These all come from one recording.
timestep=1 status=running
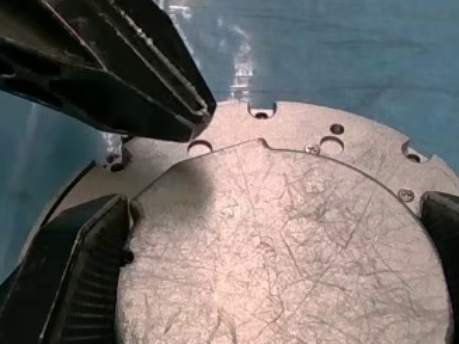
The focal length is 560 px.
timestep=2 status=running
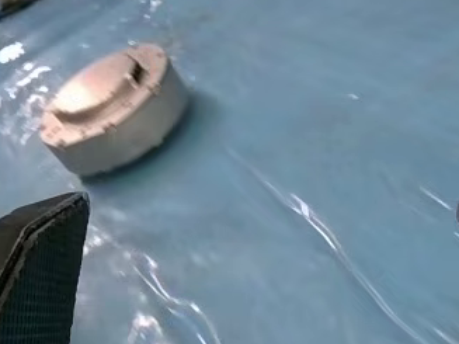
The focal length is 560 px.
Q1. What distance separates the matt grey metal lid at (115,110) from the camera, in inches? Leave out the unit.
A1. 12.4

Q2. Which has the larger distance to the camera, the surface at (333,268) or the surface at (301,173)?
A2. surface at (301,173)

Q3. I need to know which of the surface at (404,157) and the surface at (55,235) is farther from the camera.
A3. surface at (404,157)

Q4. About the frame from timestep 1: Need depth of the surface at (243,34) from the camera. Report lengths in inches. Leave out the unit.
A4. 7.2

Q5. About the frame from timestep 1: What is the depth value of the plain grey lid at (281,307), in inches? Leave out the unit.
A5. 3.3

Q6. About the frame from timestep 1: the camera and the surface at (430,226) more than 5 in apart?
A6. no

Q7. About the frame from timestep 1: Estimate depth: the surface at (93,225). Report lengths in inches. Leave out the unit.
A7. 3.3

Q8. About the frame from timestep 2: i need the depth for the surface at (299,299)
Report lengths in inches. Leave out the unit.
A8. 8.2

